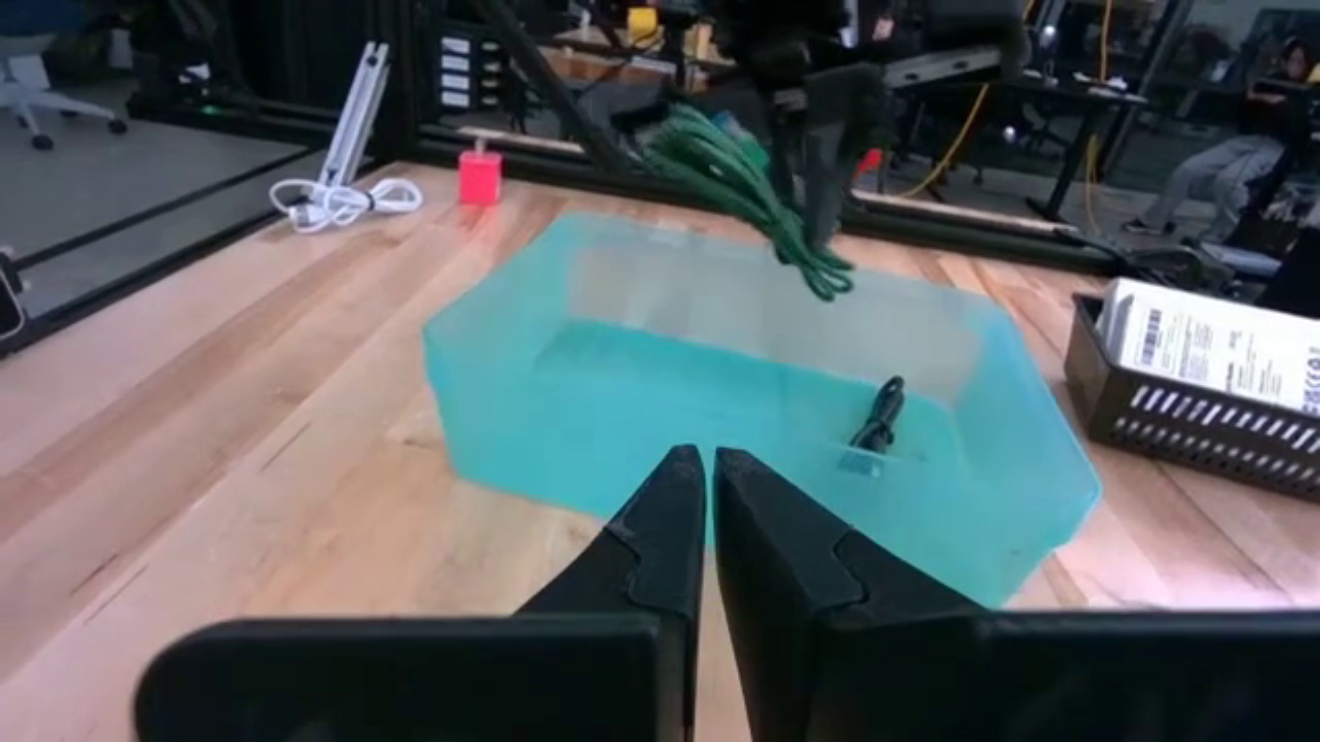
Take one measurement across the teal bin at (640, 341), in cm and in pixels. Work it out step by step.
True size ~ 25.1 cm
Opposite edges: (429, 323), (1096, 476)
Size in pixels = sqrt((1096 - 429)**2 + (476 - 323)**2) = 684 px
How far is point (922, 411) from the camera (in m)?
0.386
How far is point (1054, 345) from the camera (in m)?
0.492
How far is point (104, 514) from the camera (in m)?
0.244
